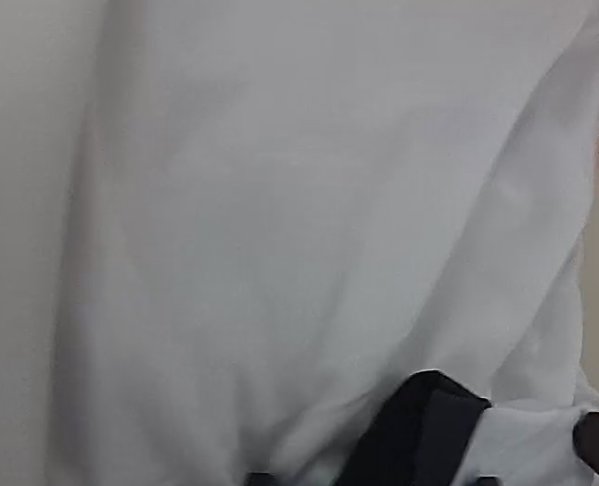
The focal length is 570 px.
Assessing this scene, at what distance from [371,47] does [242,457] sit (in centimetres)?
10.4

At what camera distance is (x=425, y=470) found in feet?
0.349

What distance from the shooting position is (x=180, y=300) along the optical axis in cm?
10.0

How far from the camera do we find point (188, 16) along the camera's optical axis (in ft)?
0.365

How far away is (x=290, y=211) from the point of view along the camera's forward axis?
4.63 inches

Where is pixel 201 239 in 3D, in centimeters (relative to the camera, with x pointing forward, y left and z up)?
(10.5, 1.8, 0.1)

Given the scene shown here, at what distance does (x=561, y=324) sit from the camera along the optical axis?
0.549 feet

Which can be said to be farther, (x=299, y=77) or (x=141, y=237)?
(x=299, y=77)

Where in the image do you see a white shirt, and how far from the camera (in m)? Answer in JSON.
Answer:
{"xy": [100, 124], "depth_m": 0.095}

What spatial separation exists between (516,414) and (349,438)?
0.044 m

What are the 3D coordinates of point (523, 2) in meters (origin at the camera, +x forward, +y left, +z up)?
(0.195, -0.082, 0.097)

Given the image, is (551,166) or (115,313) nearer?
(115,313)

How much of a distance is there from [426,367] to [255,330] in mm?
48

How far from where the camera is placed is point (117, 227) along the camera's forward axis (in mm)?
93

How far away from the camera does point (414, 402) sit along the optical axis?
0.391 ft

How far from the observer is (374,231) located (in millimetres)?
126

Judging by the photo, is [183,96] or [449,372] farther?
[449,372]
